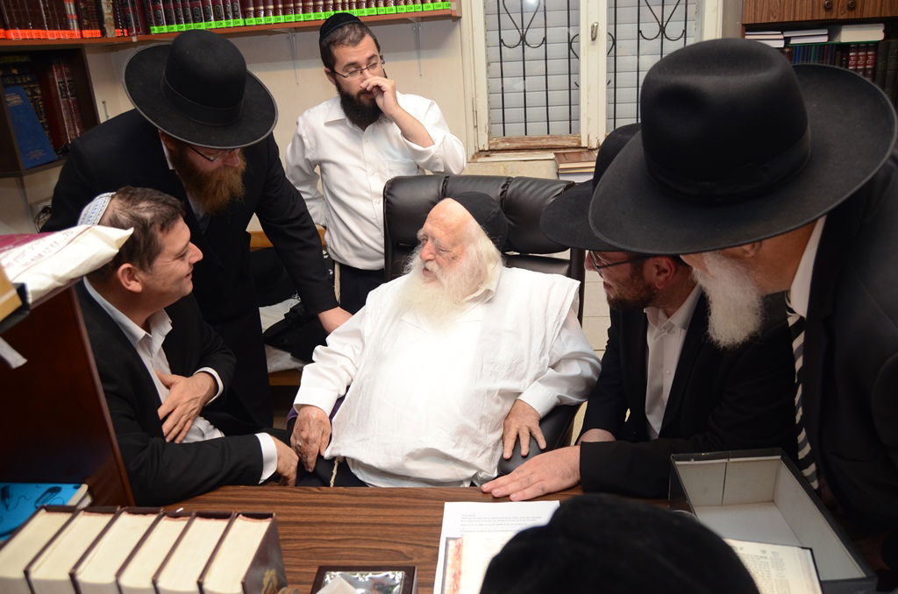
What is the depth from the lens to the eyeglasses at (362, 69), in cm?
192.9
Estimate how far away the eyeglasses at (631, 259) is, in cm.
129.7
